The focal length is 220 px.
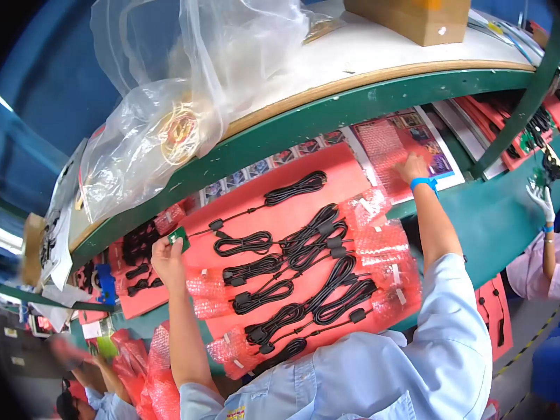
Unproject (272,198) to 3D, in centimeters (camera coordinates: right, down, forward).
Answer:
(-1.8, -2.6, 48.0)

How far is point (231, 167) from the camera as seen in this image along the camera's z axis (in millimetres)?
240

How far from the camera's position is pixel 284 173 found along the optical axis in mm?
491

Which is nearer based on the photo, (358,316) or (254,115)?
(254,115)

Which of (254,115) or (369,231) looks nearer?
(254,115)

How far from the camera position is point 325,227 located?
0.41 m

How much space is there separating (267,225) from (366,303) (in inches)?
10.72

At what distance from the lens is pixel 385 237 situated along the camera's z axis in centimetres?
40.0

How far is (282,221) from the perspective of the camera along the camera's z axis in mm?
473

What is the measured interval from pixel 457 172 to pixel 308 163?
1.614 ft

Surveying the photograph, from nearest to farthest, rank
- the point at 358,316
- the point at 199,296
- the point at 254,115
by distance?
the point at 254,115 → the point at 358,316 → the point at 199,296

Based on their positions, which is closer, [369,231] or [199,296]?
[369,231]

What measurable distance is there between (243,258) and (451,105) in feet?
3.05

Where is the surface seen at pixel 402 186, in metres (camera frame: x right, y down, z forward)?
(0.356, -0.074, 0.555)

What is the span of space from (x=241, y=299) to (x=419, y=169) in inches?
20.18

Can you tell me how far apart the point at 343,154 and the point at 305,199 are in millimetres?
143

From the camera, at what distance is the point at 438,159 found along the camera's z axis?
540 millimetres

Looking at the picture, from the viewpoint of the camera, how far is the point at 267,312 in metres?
0.44

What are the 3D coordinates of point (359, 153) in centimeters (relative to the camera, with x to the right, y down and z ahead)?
(24.7, -17.9, 62.8)

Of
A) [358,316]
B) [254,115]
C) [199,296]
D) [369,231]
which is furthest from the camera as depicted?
[199,296]

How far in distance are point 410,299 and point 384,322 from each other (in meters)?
0.07

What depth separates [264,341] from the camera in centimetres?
40.3

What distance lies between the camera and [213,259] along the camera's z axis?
1.638ft
